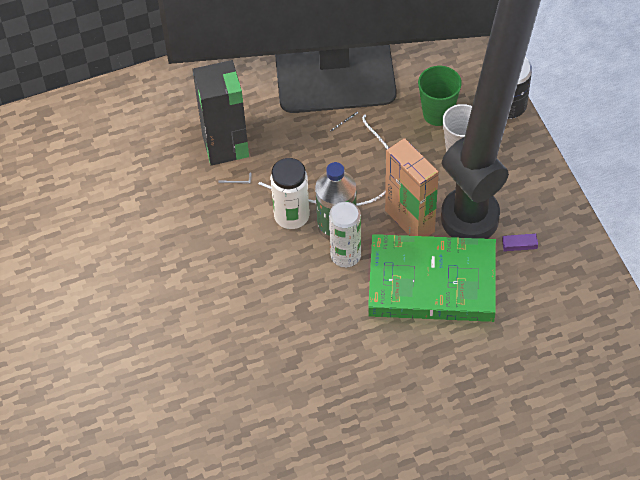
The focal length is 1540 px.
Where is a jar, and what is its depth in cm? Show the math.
Position in the image: (290, 193)
Edges: (272, 194), (307, 192)
Span in the image = sqrt((307 - 272)**2 + (194 - 192)**2) = 35 px
Real span ~ 6.0 cm
Depth = focal length * real span / span in the image = 1540 * 6.0 / 35 = 264.0 cm
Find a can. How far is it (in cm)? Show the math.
Position in the image: (345, 234)
Edges: (330, 235), (360, 235)
Span in the image = 360 - 330 = 30 px
Real span ~ 5.1 cm
Depth = focal length * real span / span in the image = 1540 * 5.1 / 30 = 261.8 cm
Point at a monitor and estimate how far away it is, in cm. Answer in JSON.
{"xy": [319, 41], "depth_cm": 283.1}
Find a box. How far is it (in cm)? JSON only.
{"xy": [411, 189], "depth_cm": 259.9}
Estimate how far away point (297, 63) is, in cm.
292.6
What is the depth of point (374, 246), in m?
2.674
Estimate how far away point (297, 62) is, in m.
2.927
